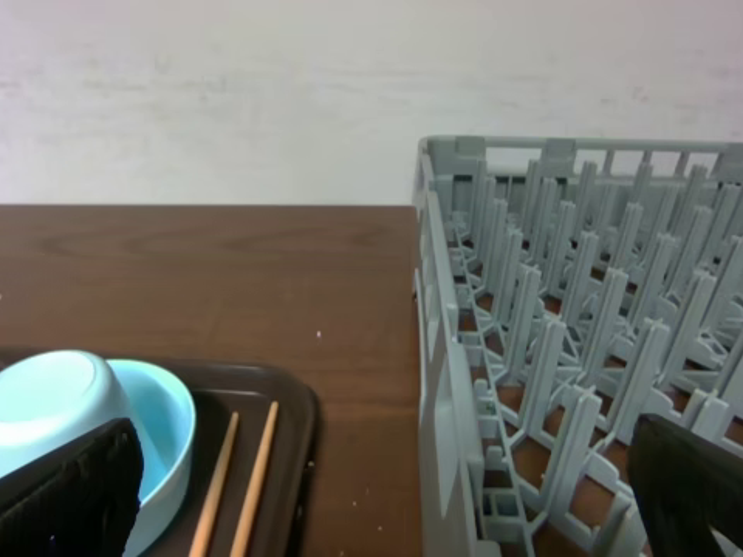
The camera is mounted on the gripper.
Prompt: From the tips of the fingers, how far forward along the approach axis is the white cup in cm? Tell me briefly.
Response: 10.0 centimeters in the pointing direction.

Prompt: gripper has to go left to reach the white cup? Return a boolean.
Response: true

